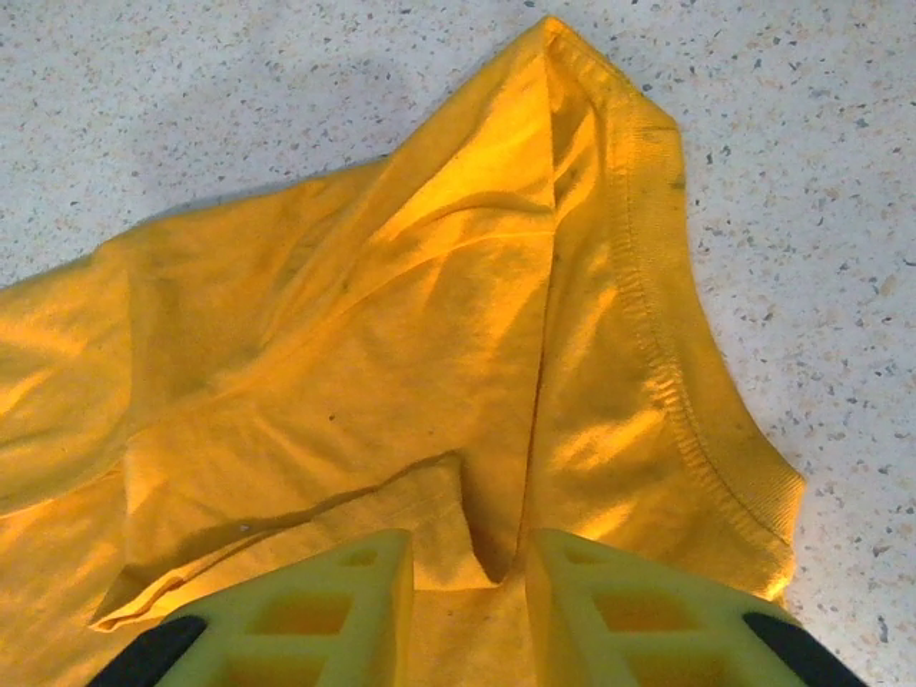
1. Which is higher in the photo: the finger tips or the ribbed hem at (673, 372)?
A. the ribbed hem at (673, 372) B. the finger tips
A.
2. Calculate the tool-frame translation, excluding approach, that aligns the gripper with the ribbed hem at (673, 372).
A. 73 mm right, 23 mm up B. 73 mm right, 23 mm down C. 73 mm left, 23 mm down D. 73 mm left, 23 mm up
B.
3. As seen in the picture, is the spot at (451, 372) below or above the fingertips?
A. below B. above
B.
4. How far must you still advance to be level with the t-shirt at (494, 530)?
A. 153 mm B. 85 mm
B.
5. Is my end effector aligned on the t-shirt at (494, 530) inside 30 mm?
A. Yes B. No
B.
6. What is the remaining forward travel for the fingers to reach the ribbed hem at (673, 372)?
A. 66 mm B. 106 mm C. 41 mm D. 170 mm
B.
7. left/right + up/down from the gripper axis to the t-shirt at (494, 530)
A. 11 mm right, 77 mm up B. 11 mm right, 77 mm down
B.
